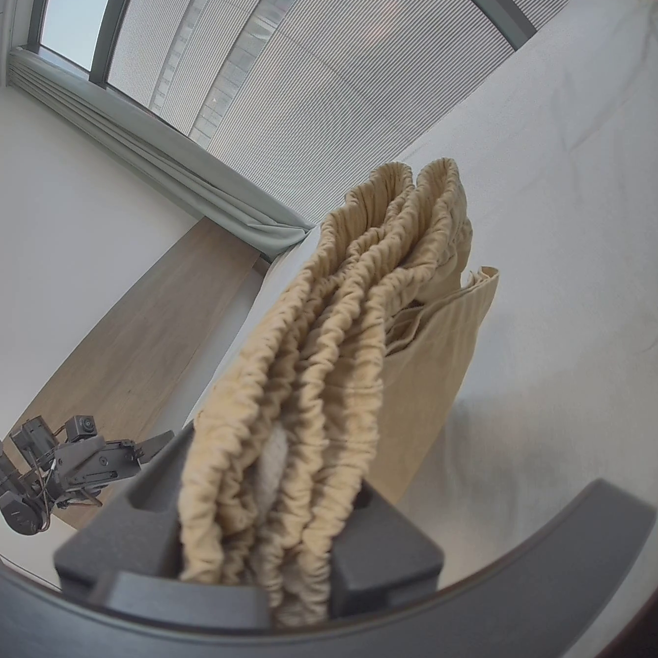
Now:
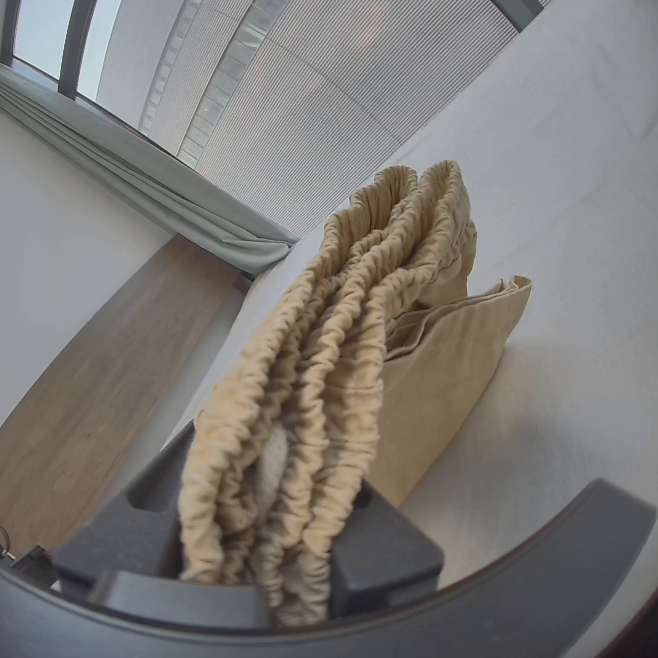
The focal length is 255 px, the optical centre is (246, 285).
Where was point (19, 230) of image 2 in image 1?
[56, 209]
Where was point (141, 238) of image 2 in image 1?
[169, 220]
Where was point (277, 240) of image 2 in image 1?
[294, 226]
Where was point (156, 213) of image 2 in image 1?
[184, 197]
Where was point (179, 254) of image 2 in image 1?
[207, 234]
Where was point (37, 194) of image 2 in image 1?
[70, 177]
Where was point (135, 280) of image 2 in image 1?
[167, 256]
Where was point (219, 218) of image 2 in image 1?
[243, 203]
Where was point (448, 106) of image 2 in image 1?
[446, 113]
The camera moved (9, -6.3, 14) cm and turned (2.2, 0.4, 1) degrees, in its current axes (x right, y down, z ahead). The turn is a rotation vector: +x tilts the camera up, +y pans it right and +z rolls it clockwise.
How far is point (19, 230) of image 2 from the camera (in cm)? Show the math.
In image 1: (56, 209)
Lens distortion: too large to triangulate
Depth by eye ≈ 90.4 cm
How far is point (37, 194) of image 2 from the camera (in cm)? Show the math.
In image 1: (70, 177)
Lens distortion: too large to triangulate
Depth by eye ≈ 101.9 cm
